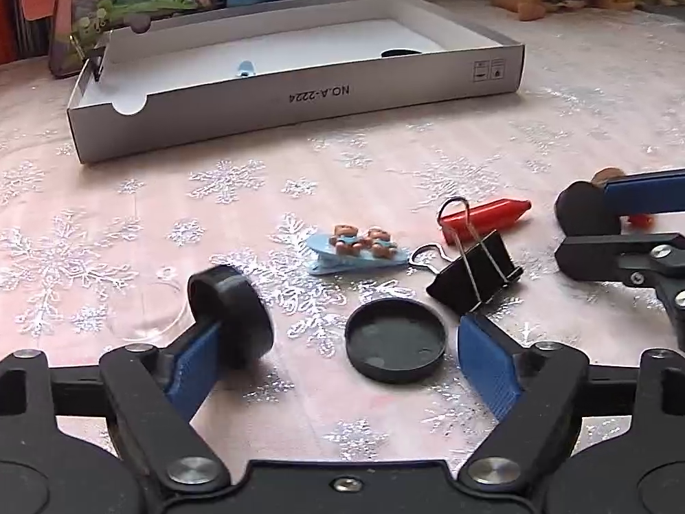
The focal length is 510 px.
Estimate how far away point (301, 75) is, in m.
0.29
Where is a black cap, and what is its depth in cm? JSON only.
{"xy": [231, 315], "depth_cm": 13.7}
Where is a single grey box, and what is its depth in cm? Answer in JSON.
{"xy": [296, 109], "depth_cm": 29.9}
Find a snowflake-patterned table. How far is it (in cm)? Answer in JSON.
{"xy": [7, 205], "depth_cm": 23.8}
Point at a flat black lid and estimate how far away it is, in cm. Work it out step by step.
Location: (396, 339)
Edge pixels: (345, 341), (447, 341)
Apparent span = 447 - 345 = 102 px
Physical span: about 3.4 cm
Distance = focal length * physical span / apparent span = 510 * 3.4 / 102 = 17.0 cm
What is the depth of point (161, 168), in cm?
26.8
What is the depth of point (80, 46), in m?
0.44
